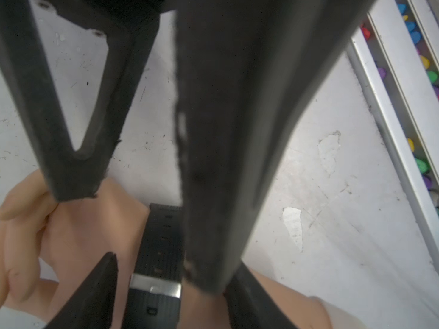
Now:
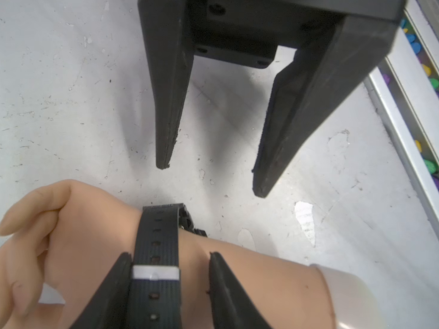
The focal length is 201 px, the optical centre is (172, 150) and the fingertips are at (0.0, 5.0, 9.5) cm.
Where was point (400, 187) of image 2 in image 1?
[390, 189]
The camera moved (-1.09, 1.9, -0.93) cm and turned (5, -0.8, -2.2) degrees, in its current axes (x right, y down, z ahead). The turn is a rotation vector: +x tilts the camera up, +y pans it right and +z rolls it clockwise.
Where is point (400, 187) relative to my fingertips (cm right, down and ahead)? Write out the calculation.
Match in image 1: (390, 189)
Lens distortion: small
Corrected for the turn = (390, 189) rotated by (-5, 0.8, 2.2) degrees = (399, 217)
Shift in y = 217 - 187 = 30 px
Pixels from centre = 217 - 150 = 67 px
Depth = (focal length * move down - pixels from centre * move ahead) / shift = (201 * 1.9 - 67 * (-0.93)) / 30 = (381.9 - (-62.31)) / 30 = 444.21 / 30 = 14.8 cm
Right of the camera: about 16.9 cm
Down from the camera: about 2.6 cm
Offset = (right, down, depth) - fingertips = (16.9, 2.6, 14.8) - (0.0, 5.0, 9.5) = (16.9, -2.4, 5.3) cm
Between the fingers? no
